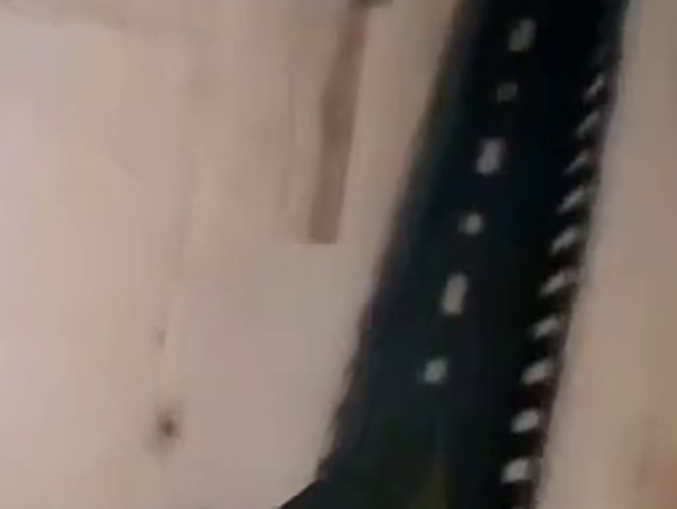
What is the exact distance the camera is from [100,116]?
0.266 meters

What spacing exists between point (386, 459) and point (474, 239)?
0.624 ft

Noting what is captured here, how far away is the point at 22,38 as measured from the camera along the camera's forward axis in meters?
0.270

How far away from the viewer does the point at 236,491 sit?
0.237 metres

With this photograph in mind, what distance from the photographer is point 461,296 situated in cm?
26.6

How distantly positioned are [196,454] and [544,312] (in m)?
0.112

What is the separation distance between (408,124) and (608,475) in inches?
5.05

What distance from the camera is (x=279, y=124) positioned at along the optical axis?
27.5 centimetres

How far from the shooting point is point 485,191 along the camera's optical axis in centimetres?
28.0

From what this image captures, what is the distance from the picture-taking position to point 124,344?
24.6cm

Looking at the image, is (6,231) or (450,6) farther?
(450,6)

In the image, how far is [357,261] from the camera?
265 mm

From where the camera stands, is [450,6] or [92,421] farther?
[450,6]

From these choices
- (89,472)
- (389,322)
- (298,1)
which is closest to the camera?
(89,472)

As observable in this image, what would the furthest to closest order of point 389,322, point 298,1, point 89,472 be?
point 298,1
point 389,322
point 89,472

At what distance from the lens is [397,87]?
0.287m

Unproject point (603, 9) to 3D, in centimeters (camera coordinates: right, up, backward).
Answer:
(9.8, 9.1, -31.5)

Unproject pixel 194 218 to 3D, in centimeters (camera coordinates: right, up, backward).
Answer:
(-4.0, 1.0, -26.1)

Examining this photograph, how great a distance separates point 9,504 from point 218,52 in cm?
14.1

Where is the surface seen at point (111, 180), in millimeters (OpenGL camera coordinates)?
(-62, 20, -261)

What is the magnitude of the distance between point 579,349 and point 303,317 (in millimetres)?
87

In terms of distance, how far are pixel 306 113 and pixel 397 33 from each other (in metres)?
0.045

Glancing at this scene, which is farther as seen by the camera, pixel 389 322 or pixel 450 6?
pixel 450 6
